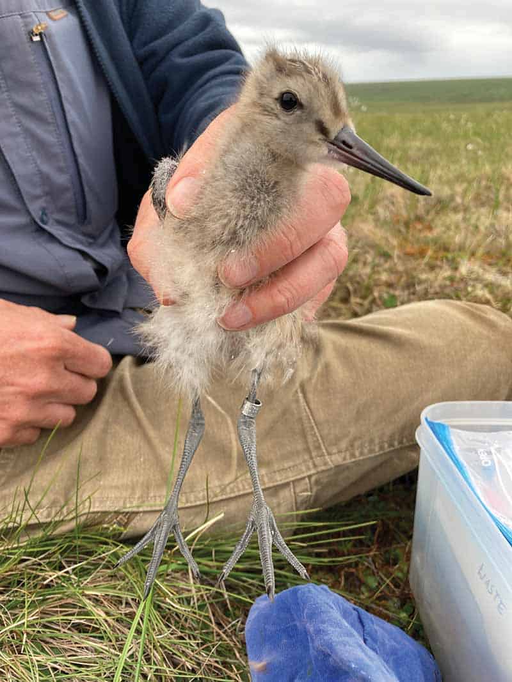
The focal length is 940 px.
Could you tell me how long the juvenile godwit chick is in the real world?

257 millimeters.

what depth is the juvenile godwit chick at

Somewhere near 421 millimeters.

